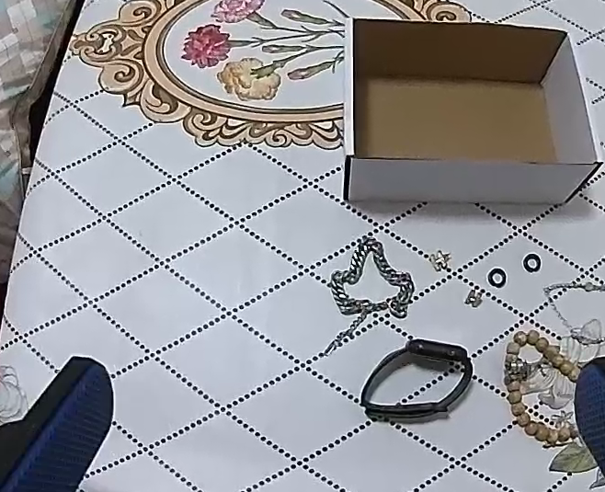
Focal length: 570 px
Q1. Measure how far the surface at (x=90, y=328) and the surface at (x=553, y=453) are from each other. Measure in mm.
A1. Straight line: 338 mm.

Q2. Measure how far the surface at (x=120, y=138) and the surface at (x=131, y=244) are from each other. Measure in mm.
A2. Straight line: 92 mm.

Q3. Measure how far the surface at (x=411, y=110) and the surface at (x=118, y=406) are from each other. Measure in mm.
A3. Straight line: 314 mm.

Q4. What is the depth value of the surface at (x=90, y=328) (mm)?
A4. The depth is 388 mm.

